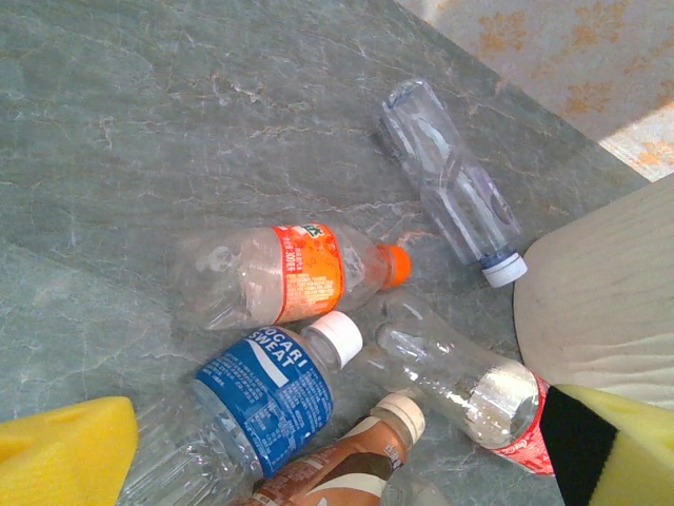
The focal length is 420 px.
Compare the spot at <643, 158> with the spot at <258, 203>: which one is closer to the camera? The spot at <258, 203>, it seems.
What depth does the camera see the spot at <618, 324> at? Depth: 28 centimetres.
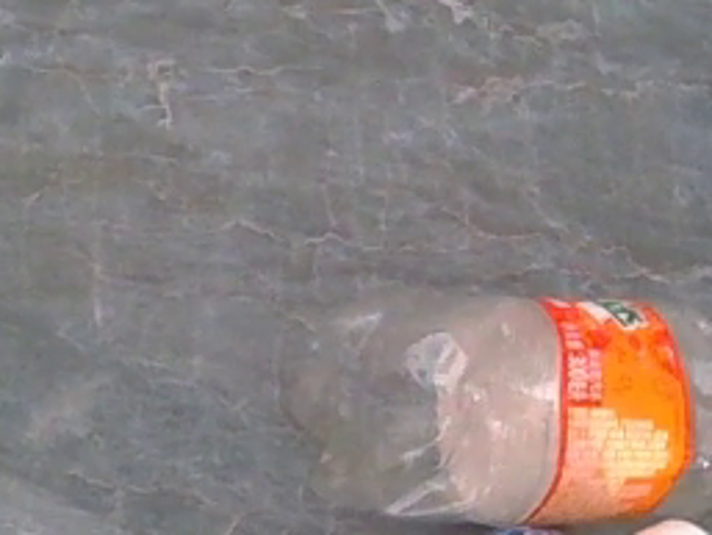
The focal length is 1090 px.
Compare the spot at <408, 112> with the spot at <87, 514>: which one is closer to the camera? The spot at <87, 514>, it seems.
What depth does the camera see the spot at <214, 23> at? Depth: 34 centimetres.
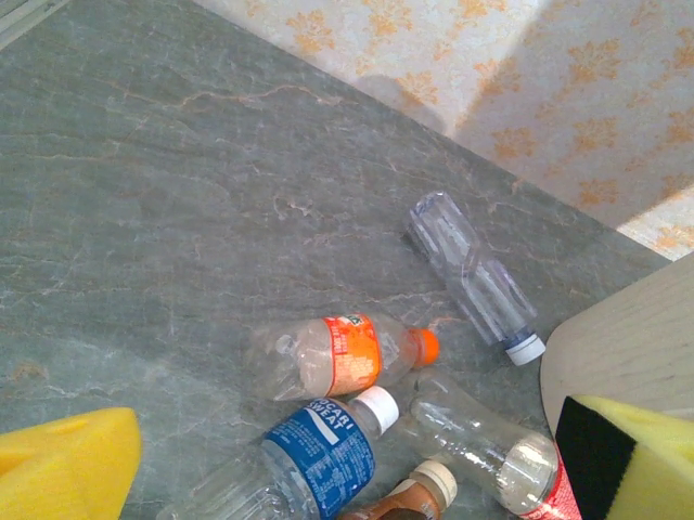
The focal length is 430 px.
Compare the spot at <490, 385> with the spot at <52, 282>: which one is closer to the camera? The spot at <52, 282>, it seems.
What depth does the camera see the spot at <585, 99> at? Depth: 48 centimetres.
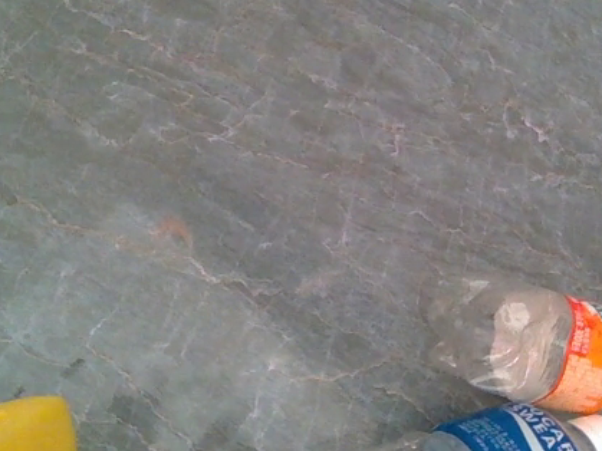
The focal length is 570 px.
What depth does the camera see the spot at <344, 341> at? Depth: 28 centimetres.
